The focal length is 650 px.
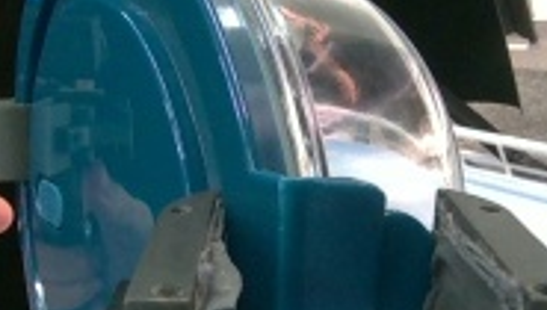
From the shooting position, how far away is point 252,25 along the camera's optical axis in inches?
3.98

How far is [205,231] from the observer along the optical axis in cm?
8.4

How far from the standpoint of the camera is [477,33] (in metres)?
1.588

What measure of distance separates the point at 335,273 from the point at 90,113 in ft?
0.350

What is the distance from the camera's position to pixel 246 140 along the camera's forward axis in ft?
0.309

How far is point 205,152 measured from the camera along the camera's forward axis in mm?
105

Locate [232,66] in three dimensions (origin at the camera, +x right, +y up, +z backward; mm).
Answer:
(-6, 13, -97)

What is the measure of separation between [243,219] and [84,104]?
3.91 inches

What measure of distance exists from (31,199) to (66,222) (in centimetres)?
3.1

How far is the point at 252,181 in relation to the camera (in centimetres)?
9.2

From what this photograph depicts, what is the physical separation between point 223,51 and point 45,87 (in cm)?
11.9

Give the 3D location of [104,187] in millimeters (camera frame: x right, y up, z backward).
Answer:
(-46, -9, -176)

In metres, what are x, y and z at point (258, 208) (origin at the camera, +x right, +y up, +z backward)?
(-0.002, -0.008, -0.091)

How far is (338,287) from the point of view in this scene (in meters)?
0.091

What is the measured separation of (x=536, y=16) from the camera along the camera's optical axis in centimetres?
194.5

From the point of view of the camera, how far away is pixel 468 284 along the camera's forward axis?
0.276 feet
